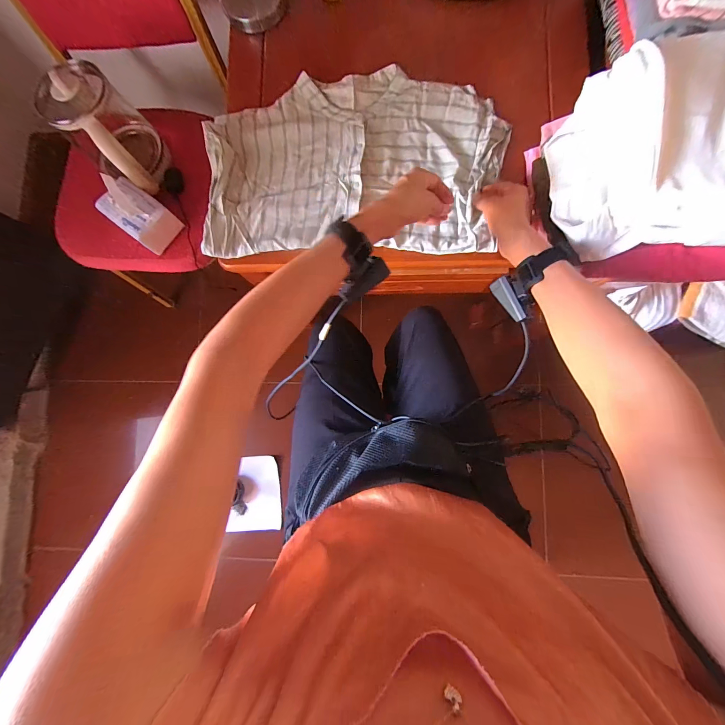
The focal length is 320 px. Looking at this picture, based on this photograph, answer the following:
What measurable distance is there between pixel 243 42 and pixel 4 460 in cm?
135.7

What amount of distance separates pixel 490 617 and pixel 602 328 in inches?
11.10

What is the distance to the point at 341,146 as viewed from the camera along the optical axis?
56.0cm

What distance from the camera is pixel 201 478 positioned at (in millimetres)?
212

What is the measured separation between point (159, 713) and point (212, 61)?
105.9 cm

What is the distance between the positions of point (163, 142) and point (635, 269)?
967mm

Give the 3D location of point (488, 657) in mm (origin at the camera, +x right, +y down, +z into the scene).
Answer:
(68, 159, 173)

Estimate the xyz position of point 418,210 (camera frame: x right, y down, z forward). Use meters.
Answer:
(0.069, -0.187, 0.396)

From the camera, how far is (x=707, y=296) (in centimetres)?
60.9

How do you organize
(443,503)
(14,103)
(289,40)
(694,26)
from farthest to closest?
(14,103) → (289,40) → (694,26) → (443,503)

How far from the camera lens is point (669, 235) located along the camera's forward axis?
371mm

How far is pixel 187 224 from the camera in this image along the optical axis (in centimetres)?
72.9

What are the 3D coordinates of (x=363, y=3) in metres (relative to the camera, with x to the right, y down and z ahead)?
(0.002, -0.673, 0.600)

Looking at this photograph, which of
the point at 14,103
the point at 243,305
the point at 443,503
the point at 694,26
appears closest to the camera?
the point at 243,305

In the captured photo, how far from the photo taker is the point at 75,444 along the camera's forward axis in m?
1.20

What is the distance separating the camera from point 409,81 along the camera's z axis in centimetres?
55.4

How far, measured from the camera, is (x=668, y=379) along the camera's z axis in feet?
0.90

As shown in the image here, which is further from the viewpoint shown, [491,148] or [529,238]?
[491,148]

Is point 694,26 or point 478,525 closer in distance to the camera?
point 478,525

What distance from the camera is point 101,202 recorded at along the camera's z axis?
676mm

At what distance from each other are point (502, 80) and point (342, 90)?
0.927ft

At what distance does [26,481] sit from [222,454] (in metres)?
1.37

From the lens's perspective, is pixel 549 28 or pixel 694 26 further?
pixel 549 28
